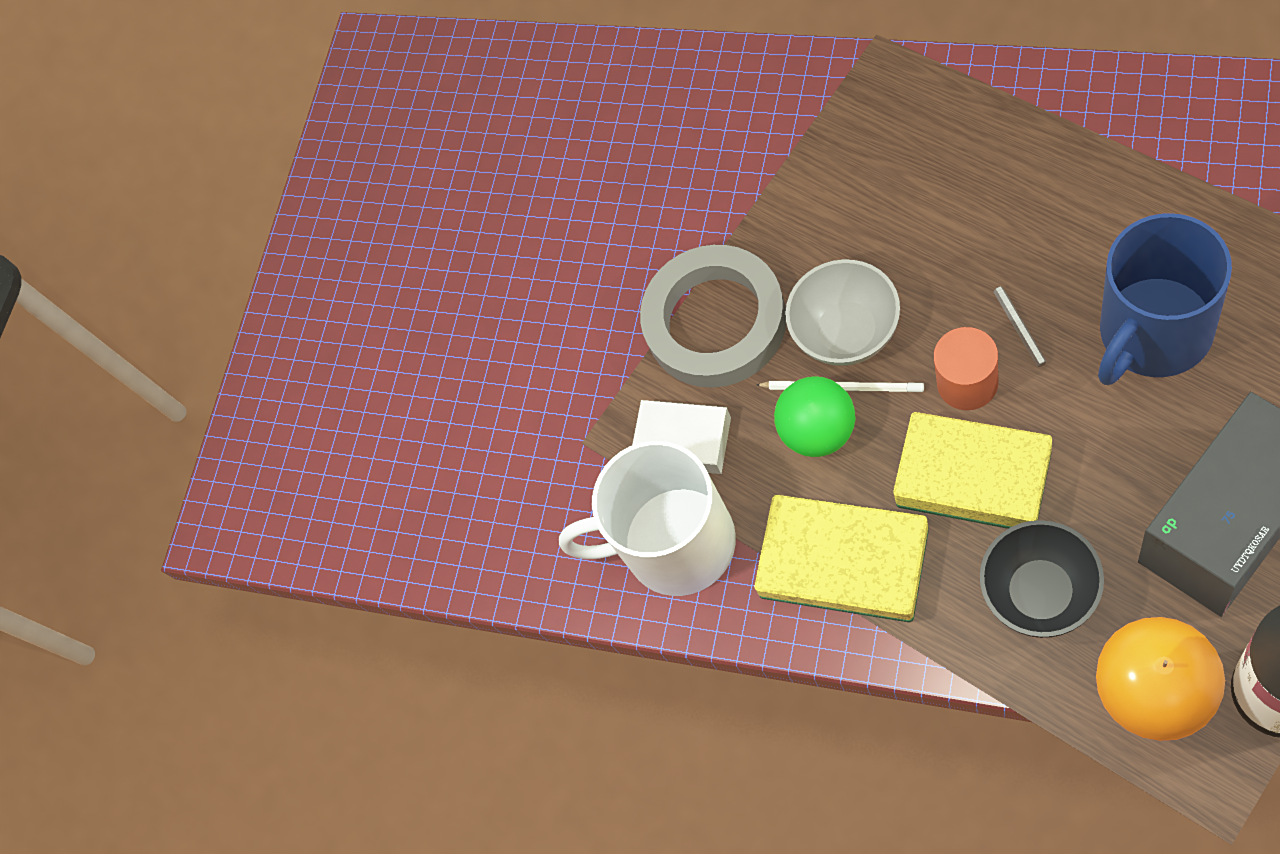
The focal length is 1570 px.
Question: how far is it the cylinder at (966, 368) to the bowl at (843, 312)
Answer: 12.7 cm

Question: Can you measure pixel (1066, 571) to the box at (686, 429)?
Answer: It's about 29.8 cm.

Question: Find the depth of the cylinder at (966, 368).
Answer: I'd say 114.0 cm.

